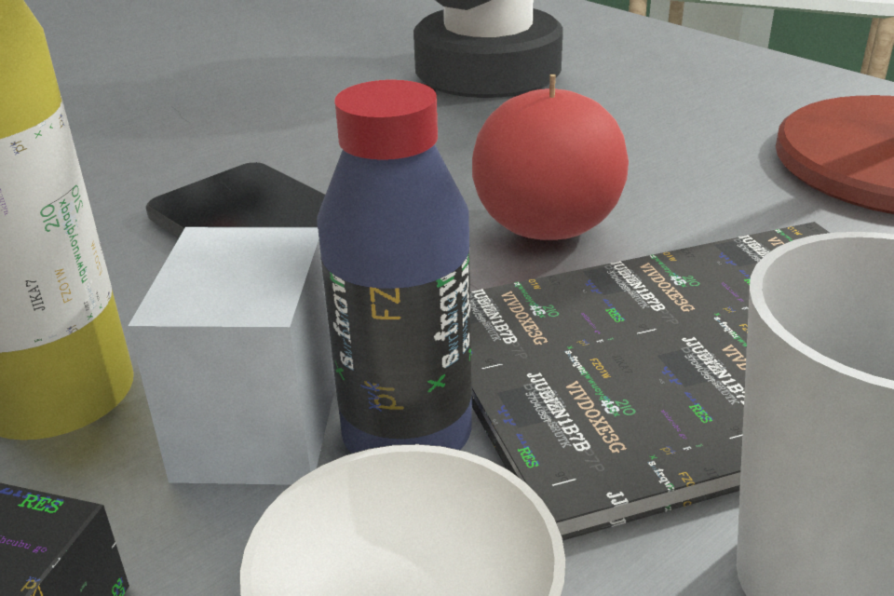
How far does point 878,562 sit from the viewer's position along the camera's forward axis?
23.4cm

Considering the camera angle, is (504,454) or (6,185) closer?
(6,185)

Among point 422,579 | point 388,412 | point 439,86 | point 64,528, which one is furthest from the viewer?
point 439,86

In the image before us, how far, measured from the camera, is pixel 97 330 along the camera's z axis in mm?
339

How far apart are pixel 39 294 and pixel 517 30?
0.395 m

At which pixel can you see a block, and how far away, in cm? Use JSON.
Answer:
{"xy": [237, 355], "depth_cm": 29.0}

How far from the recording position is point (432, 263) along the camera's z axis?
282 millimetres

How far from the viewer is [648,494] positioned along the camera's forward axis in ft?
0.978

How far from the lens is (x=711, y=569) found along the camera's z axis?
28.5 centimetres

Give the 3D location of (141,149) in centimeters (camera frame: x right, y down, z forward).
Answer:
(-18.4, -8.9, 56.0)

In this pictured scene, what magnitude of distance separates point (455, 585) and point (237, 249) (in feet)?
0.445

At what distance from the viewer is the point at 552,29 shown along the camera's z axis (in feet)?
2.043

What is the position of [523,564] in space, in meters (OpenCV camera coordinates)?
(0.023, 0.079, 0.274)

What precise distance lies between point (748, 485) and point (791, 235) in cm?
21.1

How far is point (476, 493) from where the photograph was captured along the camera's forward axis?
29.5cm

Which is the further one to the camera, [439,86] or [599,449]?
[439,86]

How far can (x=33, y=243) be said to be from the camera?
306mm

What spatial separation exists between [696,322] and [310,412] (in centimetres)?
16.2
